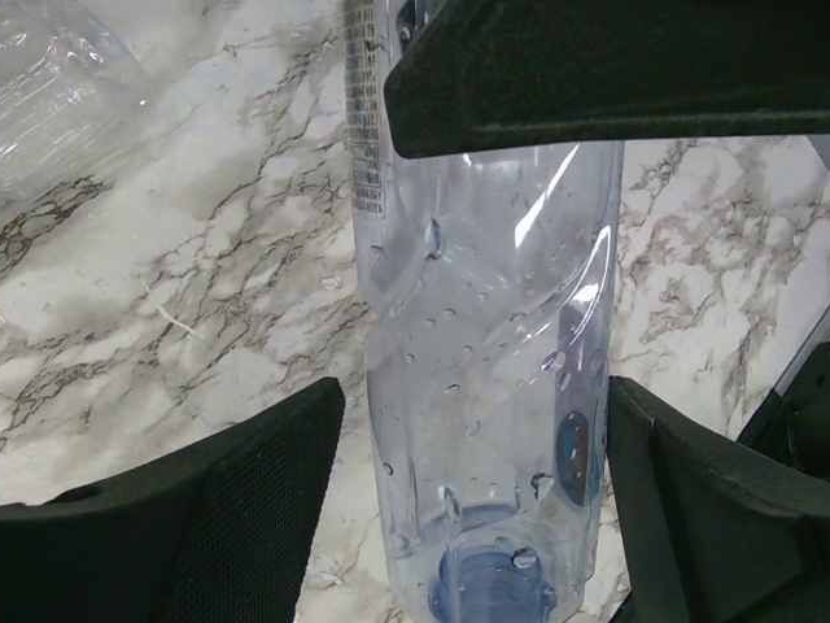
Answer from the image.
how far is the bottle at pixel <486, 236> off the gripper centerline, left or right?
right 0.5cm
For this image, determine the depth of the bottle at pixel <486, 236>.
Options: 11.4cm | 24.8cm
11.4cm
